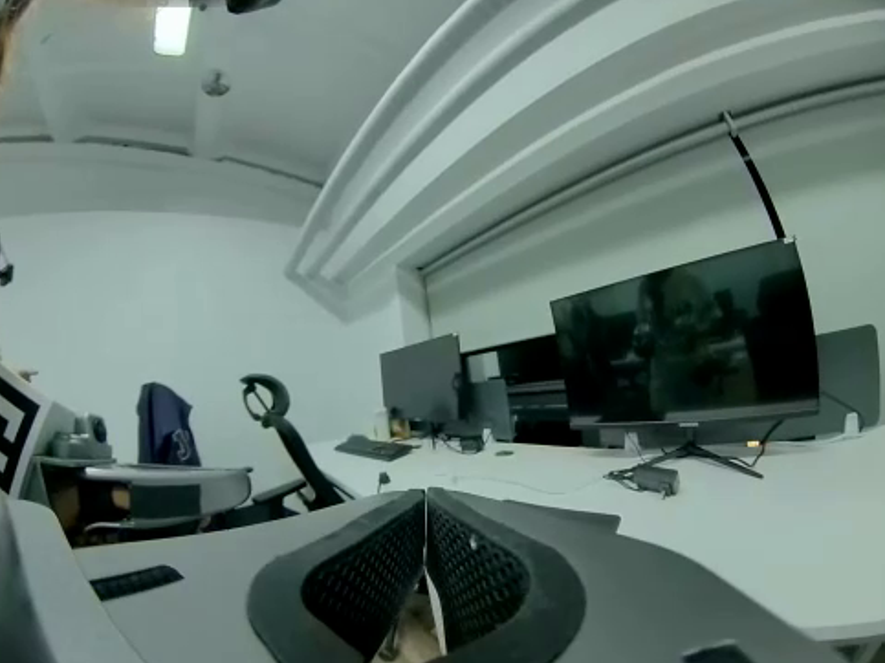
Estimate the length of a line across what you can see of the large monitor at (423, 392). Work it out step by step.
True size ≈ 34.5 cm
Opposite edges: (419, 345), (426, 422)
Size in pixels = √((426 - 419)² + (422 - 345)²) = 77 px
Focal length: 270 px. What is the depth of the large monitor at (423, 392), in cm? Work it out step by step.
Distance = focal length × true size / size in pixels = 270 × 34.5 / 77 = 121.0 cm
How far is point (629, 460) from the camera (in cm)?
60.7
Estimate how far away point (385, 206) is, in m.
1.447
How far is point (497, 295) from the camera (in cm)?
132.9
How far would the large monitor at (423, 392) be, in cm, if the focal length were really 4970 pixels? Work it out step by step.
Distance = focal length × true size / size in pixels = 4970 × 34.5 / 77 = 2226.8 cm
